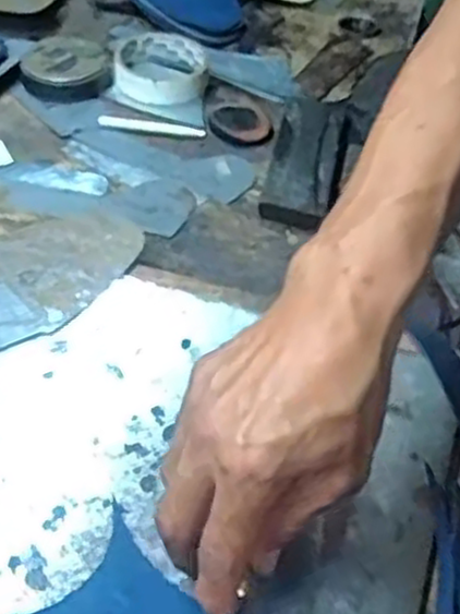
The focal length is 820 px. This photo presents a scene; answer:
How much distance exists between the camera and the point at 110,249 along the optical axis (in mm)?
545

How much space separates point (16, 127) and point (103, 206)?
0.125m

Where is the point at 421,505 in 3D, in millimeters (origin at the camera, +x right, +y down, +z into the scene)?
(98, 102, 427)

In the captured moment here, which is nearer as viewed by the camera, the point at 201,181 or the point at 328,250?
the point at 328,250

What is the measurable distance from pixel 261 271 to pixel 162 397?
149mm

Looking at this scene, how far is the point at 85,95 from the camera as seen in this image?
2.359 ft

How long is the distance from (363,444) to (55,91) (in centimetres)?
48.6

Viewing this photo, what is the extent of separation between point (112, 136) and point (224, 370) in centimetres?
37.8

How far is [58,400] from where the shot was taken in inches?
18.50

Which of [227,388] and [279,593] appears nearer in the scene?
[227,388]

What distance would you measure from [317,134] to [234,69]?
0.547 ft

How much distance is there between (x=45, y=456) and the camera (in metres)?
0.446

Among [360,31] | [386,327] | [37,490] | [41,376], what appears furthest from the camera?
[360,31]

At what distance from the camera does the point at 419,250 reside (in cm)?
34.8

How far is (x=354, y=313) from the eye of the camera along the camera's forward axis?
0.339m

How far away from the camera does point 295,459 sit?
331 mm

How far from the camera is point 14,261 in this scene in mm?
540

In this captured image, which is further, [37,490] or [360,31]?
[360,31]

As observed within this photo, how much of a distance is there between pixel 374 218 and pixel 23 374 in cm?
23.4

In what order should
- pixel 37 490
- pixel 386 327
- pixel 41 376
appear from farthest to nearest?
pixel 41 376, pixel 37 490, pixel 386 327

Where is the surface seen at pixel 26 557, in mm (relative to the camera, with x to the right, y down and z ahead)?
(-101, 124, 405)

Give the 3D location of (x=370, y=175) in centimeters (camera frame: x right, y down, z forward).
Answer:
(6.3, -5.9, 37.1)

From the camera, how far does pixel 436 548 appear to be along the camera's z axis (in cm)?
41.3
